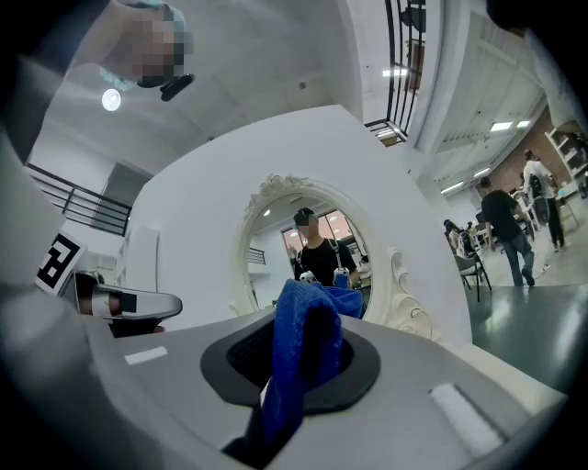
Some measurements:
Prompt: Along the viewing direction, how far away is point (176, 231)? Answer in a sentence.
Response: I'd say 0.823 m.

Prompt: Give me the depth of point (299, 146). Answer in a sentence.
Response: It's roughly 0.607 m from the lens.

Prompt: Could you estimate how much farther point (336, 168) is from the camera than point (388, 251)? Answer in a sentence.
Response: It's 0.158 m deeper.

